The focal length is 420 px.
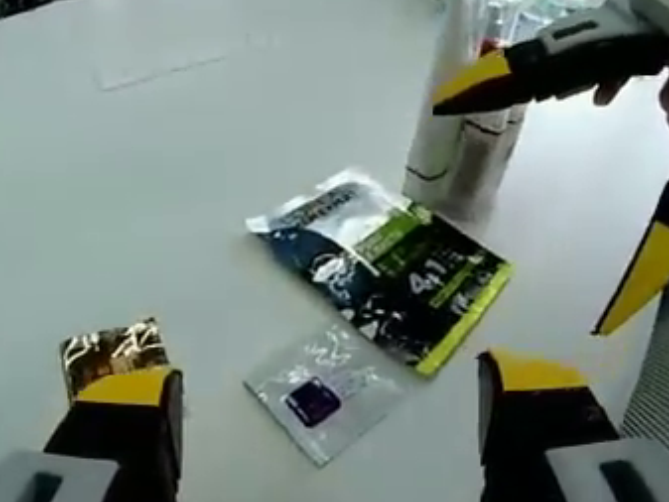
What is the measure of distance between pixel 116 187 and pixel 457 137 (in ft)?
0.884

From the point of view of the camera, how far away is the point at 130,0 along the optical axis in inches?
27.67

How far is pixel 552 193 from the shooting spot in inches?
14.48

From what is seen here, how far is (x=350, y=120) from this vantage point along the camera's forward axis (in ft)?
1.379

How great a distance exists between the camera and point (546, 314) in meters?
0.269

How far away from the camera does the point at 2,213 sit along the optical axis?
269 mm

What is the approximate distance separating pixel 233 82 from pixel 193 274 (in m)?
0.287

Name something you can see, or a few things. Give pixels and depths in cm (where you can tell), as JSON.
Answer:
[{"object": "white round table", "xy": [44, 151], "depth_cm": 32.8}, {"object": "dark green-and-black packet", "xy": [382, 264], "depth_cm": 28.3}, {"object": "small clear sachet", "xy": [322, 391]}, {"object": "gold foil sachet", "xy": [112, 352], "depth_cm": 21.5}]

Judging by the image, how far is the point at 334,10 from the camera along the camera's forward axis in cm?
72.4

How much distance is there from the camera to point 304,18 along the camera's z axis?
0.665m

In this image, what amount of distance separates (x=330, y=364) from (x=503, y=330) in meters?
0.114

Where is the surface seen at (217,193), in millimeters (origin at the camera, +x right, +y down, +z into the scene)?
(-92, -43, 321)

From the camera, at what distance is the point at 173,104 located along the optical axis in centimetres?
41.0

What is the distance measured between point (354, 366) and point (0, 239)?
27.4 centimetres

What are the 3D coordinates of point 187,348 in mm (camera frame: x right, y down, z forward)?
(-82, 58, 227)

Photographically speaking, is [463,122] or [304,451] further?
[463,122]

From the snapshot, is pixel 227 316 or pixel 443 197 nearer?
pixel 227 316

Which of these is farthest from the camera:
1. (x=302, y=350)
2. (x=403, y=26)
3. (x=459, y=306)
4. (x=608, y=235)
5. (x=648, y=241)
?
(x=403, y=26)
